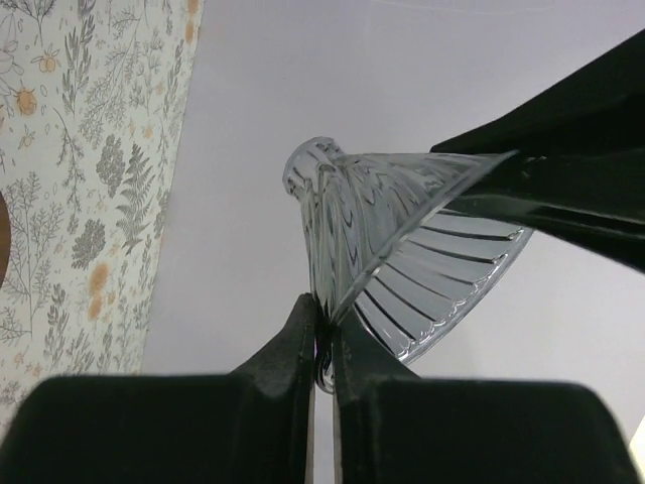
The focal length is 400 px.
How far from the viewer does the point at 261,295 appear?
674mm

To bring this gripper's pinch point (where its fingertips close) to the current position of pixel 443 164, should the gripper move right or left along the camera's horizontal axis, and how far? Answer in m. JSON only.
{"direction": "right", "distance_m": 0.038}

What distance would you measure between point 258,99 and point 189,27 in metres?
0.129

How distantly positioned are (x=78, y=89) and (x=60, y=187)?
0.090 metres

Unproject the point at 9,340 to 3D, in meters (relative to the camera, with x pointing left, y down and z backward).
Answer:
(0.284, 0.084, -0.350)

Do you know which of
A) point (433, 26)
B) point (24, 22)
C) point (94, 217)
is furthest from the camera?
point (433, 26)

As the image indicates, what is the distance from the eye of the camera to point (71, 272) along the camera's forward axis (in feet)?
1.365

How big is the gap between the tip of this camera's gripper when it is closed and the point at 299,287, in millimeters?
522

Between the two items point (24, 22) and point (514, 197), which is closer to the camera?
point (514, 197)

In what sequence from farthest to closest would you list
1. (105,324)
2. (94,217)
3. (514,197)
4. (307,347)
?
(105,324) > (94,217) > (514,197) > (307,347)

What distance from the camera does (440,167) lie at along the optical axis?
120mm

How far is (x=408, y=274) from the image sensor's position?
0.175m

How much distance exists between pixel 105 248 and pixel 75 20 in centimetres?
25.0

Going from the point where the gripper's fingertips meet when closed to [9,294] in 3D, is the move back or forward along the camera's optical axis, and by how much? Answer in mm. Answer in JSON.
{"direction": "forward", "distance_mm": 184}

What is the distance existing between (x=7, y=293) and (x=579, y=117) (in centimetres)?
41.5

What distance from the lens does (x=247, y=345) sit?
2.291 feet

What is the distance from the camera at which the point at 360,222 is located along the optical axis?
118 mm

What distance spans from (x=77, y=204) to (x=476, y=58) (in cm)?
55.0

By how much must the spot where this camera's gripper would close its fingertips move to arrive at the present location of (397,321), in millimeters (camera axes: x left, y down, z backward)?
(-34, 15, -30)

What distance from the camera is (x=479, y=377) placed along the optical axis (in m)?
0.033

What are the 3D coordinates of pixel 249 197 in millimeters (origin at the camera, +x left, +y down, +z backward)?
(123, -79, -633)

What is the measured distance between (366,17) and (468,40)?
150mm

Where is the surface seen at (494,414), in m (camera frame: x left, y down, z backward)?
(-0.013, 0.013, -0.031)

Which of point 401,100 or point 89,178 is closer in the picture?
point 89,178

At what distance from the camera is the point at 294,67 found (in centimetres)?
58.2

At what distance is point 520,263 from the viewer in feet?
2.047

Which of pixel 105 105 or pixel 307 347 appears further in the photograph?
pixel 105 105
